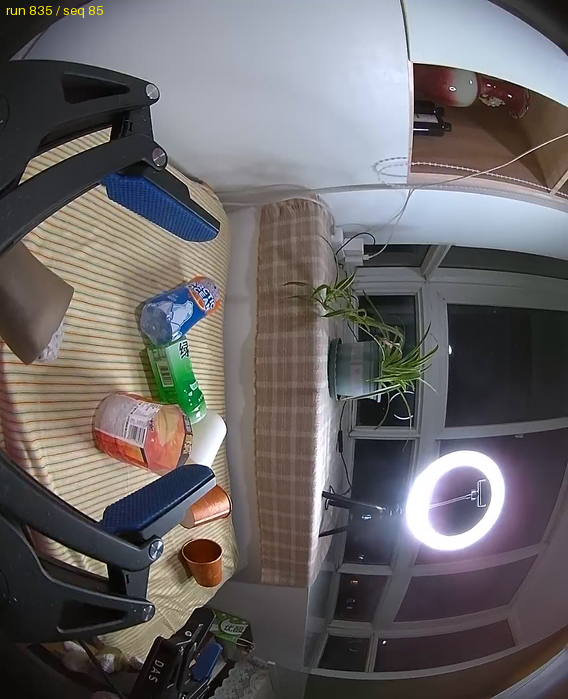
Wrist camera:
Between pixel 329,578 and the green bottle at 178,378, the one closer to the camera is the green bottle at 178,378.
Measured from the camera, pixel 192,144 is thirty-five centimetres away.
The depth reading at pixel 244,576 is fifty-four centimetres.
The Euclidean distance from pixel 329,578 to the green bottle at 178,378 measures one hundred sixty-two centimetres.
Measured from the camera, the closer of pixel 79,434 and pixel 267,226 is pixel 79,434.
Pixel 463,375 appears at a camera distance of one hundred eight centimetres.
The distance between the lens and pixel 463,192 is forty-two centimetres.
